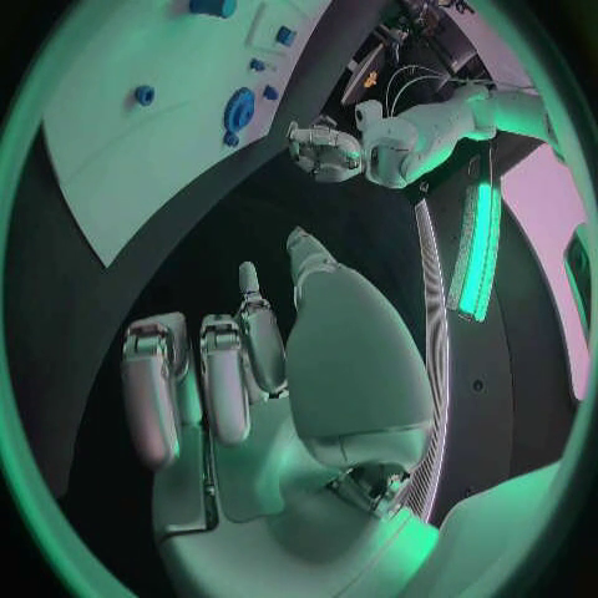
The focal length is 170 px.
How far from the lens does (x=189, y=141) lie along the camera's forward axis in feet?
0.50

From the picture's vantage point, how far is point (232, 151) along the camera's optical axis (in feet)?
0.84

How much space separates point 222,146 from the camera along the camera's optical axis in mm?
222

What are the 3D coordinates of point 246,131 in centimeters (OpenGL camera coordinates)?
(-9.1, 25.5, -25.2)

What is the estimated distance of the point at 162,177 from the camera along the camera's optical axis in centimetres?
14.9

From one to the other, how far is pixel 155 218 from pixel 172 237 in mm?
73

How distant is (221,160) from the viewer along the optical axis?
9.63 inches

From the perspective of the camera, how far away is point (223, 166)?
0.906 ft

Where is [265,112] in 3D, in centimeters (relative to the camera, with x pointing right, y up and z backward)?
(-5.7, 30.5, -26.1)

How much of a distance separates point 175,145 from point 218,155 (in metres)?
0.11

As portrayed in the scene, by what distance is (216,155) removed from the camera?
224 mm

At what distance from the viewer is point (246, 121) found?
20.1 cm

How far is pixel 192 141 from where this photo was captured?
0.516ft

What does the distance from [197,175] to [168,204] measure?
0.192 feet

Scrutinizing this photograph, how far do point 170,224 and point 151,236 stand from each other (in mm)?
41

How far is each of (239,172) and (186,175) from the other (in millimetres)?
193

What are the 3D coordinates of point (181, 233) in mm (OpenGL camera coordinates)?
(-218, 101, -274)

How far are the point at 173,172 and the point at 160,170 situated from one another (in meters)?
0.03
